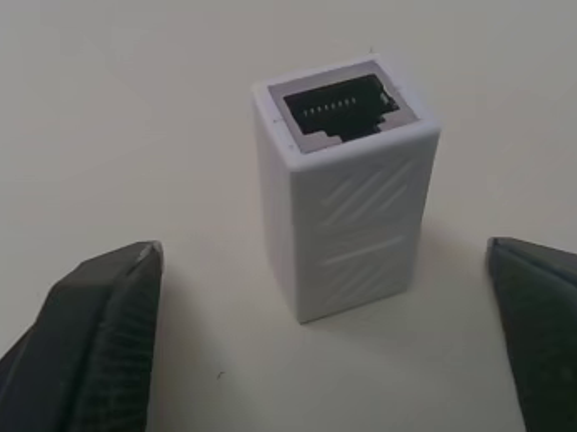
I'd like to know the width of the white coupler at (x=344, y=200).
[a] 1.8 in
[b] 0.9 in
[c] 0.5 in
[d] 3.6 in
b

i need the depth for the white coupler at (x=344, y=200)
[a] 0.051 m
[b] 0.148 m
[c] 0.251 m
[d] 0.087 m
d

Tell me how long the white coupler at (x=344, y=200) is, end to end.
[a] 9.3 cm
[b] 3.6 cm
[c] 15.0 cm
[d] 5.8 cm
b

